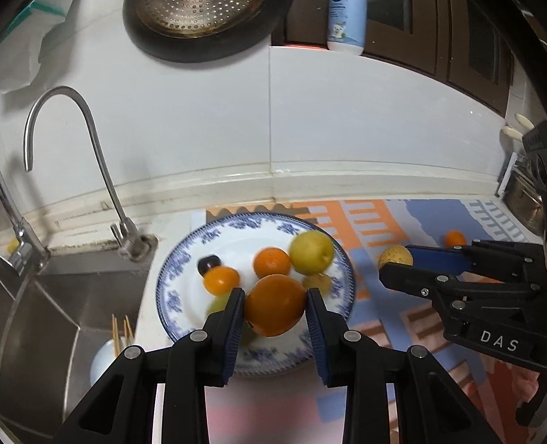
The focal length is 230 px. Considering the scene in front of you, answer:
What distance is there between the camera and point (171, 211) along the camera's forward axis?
0.354 meters

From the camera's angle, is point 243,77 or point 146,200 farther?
point 146,200

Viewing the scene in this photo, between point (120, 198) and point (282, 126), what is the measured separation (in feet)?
0.967

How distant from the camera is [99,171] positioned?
29.8 centimetres

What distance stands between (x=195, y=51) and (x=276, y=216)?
9.98 inches

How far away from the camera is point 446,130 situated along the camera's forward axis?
0.338 m

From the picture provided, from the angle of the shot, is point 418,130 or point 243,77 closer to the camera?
point 243,77

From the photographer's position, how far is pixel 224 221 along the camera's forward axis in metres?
0.310

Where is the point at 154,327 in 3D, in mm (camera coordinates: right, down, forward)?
(-125, 108, 193)

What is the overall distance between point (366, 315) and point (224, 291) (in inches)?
5.82

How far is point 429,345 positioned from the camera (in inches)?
6.55

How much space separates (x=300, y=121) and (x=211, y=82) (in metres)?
0.142

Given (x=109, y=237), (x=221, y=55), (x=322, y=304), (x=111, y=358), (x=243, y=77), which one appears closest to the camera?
(x=322, y=304)

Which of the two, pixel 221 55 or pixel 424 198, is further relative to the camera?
pixel 424 198

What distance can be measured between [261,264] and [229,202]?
0.169 metres

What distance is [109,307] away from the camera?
22.3cm

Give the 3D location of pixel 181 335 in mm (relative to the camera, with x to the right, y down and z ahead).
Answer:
(-85, 103, 177)

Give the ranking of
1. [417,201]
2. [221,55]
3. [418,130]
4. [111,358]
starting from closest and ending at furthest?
[111,358] < [221,55] < [418,130] < [417,201]

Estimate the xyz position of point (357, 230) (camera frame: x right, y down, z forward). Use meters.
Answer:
(0.122, 0.011, 0.312)

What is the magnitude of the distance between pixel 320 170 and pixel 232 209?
15.9cm

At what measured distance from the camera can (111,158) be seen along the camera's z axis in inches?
11.46

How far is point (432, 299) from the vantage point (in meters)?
0.101

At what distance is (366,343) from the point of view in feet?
0.227
